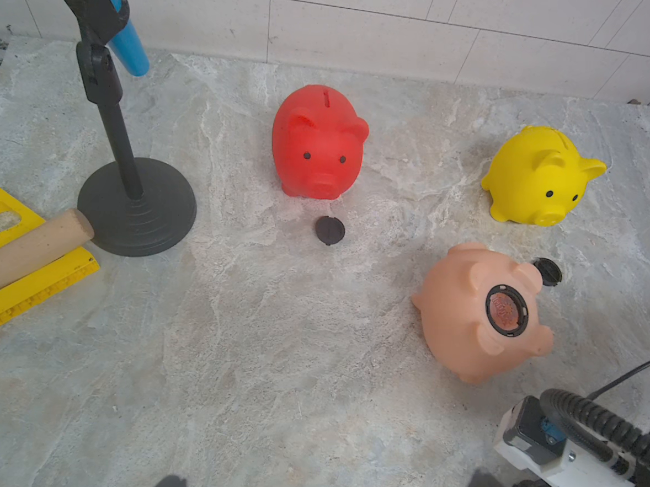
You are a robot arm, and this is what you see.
Sorting the red pig @ column 319, row 127 and the yellow pig @ column 539, row 175 by pixel x in descending order, which comes first, the red pig @ column 319, row 127 or the yellow pig @ column 539, row 175?
1: the red pig 2: the yellow pig
2
Sweeping sideways from the photo's centre, which direction gets you to the yellow pig @ column 539, row 175 before you hit the edge, right or left?
1: right 2: left
1
